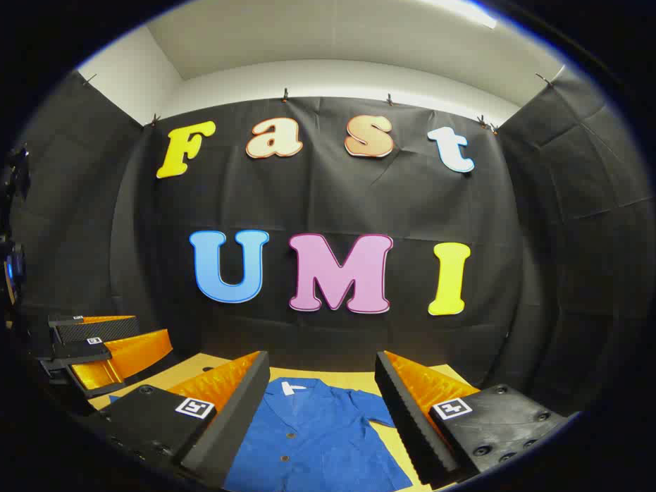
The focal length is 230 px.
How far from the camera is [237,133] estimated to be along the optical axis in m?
0.821

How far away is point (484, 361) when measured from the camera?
751 mm

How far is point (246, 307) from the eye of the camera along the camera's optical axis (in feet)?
2.559

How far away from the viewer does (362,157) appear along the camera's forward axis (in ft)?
2.714

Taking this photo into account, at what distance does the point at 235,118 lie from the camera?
831mm

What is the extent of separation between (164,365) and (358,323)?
922 mm

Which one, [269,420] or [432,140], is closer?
[269,420]

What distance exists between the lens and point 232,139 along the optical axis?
81.8 centimetres

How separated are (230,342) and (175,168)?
0.898 meters

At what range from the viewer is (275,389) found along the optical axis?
621 mm

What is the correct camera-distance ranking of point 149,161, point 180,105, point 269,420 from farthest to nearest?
1. point 180,105
2. point 149,161
3. point 269,420

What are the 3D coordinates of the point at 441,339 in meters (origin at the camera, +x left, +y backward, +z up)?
(-0.472, -0.772, -0.430)

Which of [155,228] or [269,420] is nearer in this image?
[269,420]

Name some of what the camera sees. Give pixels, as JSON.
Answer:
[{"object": "shirt", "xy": [313, 438]}, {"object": "tan table", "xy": [401, 455]}]

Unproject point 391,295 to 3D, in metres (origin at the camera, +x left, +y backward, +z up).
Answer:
(-0.229, -0.770, -0.200)

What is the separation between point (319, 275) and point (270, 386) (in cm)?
50.0

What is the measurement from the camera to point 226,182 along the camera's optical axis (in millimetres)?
800

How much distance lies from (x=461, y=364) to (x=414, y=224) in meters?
0.757
